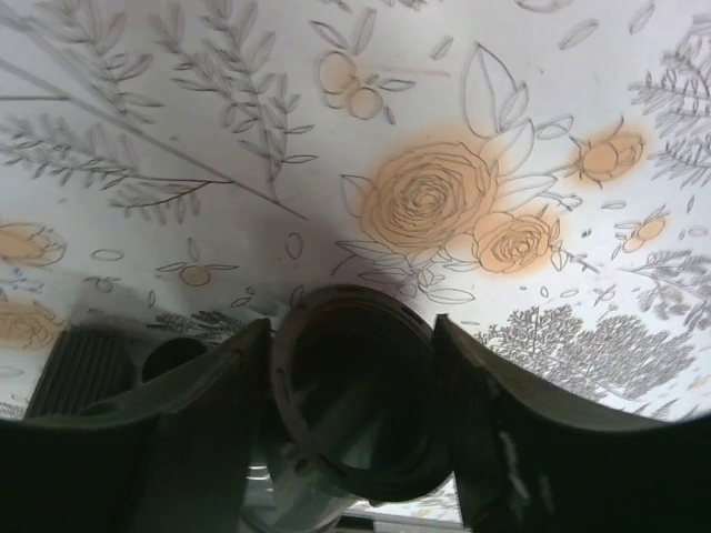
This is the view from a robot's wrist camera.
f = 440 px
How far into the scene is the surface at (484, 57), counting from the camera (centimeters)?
Depth: 10.3 cm.
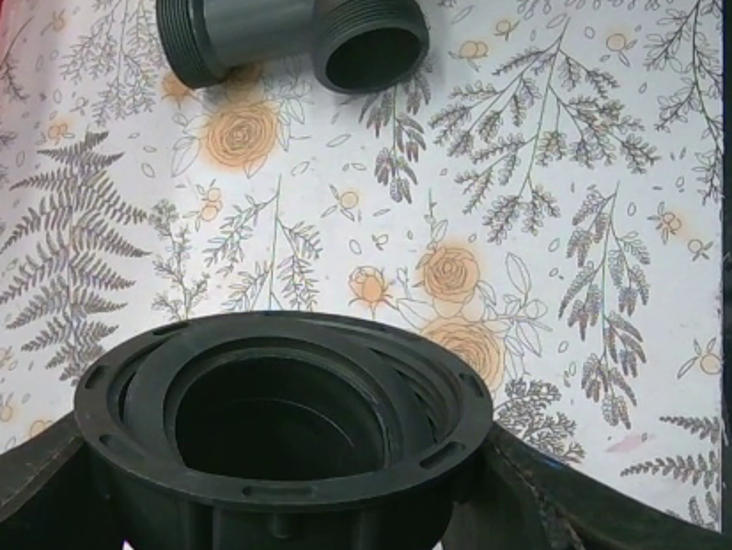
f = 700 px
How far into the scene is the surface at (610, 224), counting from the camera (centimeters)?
Depth: 32.9 cm.
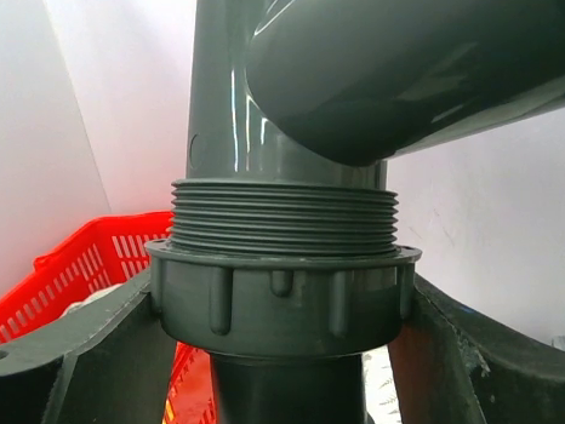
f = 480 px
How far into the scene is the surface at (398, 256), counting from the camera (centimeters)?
Depth: 10.7 cm.
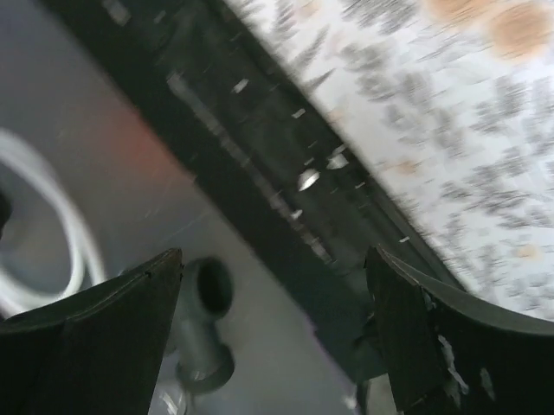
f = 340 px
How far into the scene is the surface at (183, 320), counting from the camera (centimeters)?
Depth: 31.4 cm.
